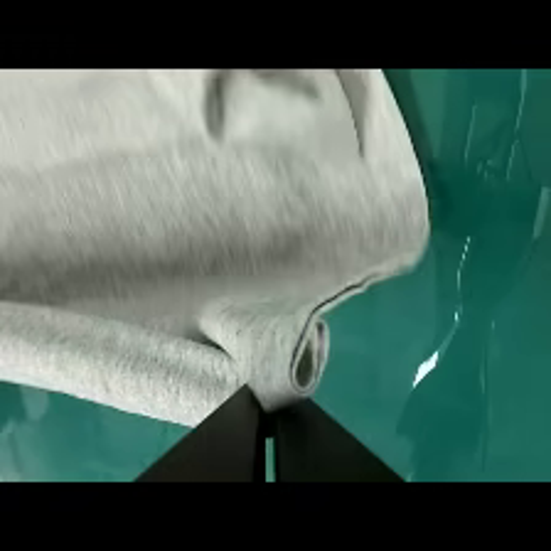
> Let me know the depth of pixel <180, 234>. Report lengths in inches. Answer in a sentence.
Its depth is about 10.1 inches.
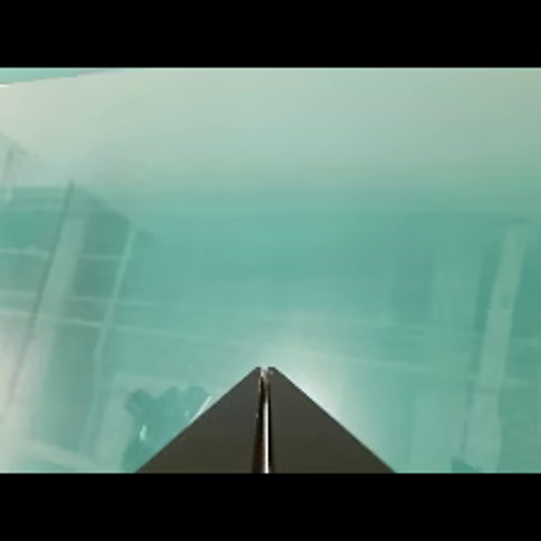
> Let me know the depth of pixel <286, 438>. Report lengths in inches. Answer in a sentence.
Its depth is about 4.7 inches.
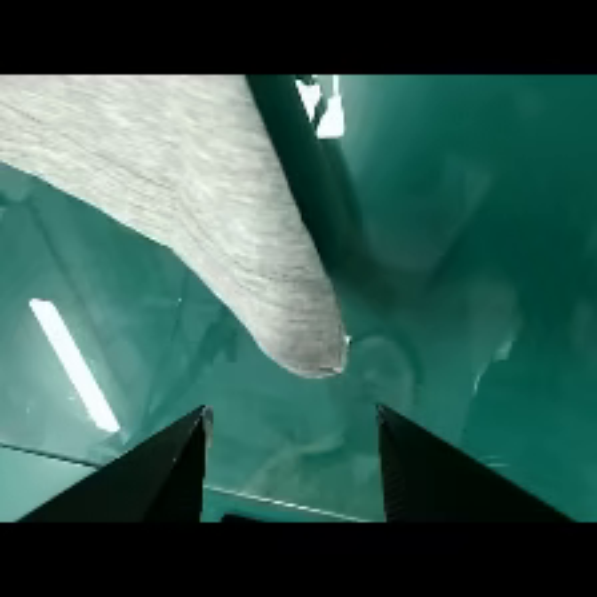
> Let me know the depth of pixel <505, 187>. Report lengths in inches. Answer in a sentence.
Its depth is about 5.9 inches.
